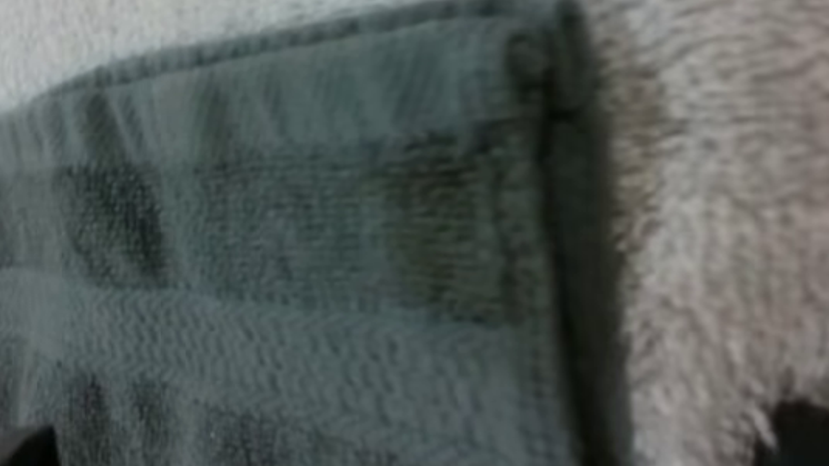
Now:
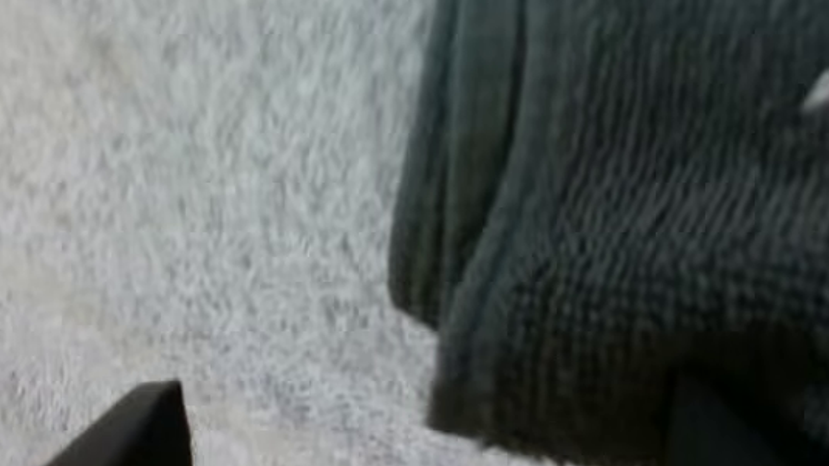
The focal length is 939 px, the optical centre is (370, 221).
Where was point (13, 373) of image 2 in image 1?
out of view
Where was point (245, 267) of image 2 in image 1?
out of view
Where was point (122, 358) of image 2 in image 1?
out of view
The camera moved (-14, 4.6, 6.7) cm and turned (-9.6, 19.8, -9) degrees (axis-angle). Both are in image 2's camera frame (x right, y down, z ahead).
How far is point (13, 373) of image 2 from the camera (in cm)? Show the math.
Match in image 1: out of view, so can't triangulate
Depth ≈ 26.4 cm
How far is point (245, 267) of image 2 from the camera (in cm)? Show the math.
Match in image 1: out of view, so can't triangulate
Depth ≈ 20.0 cm
